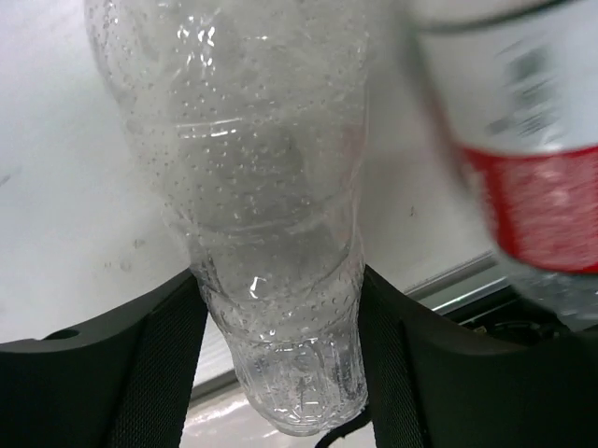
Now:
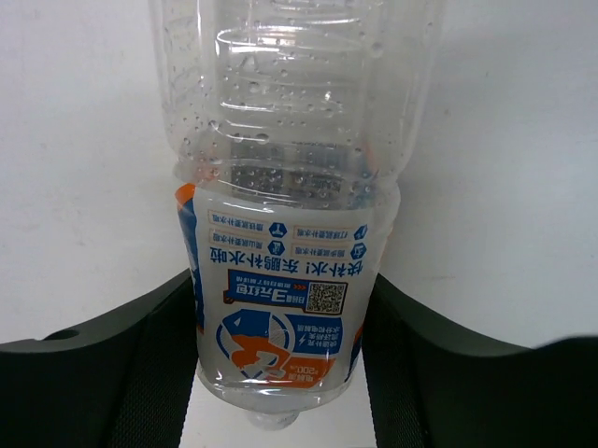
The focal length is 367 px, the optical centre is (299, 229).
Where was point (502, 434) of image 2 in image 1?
on the gripper
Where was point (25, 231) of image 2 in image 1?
out of view
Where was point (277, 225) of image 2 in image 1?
moved
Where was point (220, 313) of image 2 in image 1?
moved
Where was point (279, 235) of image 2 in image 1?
moved
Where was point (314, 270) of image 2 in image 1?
moved
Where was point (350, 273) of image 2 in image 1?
moved
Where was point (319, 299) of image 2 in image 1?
moved
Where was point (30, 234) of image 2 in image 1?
out of view
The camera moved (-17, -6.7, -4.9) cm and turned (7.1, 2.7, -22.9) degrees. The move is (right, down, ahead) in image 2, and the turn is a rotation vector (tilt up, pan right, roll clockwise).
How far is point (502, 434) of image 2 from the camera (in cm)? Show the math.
Same point in image 1: it moves with the camera, so can't triangulate
Depth ≈ 4.9 cm
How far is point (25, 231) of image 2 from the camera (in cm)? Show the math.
Same point in image 1: out of view, so can't triangulate
Depth ≈ 17.6 cm
